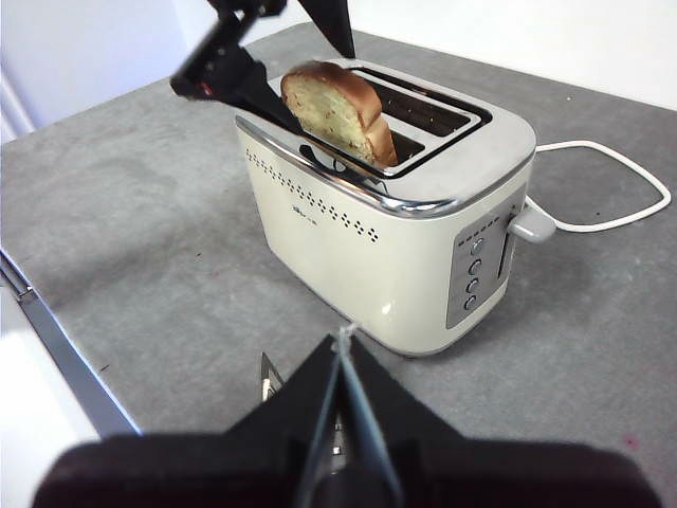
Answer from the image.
(1) Select the object farther from the gripper's fingertips: the button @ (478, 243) or the toaster.
Solution: button
(2) The button doesn't move. Which way, right or left, does the bread need to travel in the image to reach it?
Solution: right
(3) If the toaster were slid to the bread, which way would it move in the image, down or up?
Solution: up
